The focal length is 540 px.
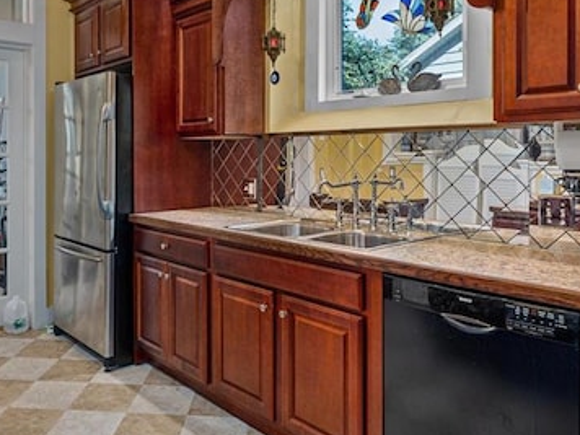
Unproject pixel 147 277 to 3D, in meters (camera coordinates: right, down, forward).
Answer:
(-0.84, 0.35, 3.15)

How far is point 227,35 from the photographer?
2901 millimetres

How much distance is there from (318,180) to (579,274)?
159 centimetres

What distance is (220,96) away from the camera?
304cm

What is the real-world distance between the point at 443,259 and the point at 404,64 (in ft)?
3.75

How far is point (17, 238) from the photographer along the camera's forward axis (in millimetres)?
3863

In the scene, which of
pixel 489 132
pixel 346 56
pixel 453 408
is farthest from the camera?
pixel 346 56

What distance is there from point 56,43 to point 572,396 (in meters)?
3.82

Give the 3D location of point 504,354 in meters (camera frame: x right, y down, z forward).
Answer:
(0.61, 0.39, 1.68)

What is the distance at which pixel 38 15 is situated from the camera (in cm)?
369

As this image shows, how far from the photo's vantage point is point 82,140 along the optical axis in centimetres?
332

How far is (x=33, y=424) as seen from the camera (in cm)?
256

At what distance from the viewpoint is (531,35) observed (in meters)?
1.78

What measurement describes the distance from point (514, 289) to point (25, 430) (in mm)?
2192

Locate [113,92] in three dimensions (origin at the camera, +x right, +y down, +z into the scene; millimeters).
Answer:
(-1048, -744, 3066)

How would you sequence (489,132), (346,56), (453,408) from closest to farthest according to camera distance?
(453,408)
(489,132)
(346,56)

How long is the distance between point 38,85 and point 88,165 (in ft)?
3.22

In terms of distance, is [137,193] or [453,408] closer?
[453,408]

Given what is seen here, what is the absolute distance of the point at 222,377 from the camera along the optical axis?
2700 mm

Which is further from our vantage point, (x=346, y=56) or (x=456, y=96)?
(x=346, y=56)

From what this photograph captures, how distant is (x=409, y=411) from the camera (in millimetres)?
1932

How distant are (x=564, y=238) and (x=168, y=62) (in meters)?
2.39

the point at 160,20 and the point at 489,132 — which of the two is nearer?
the point at 489,132
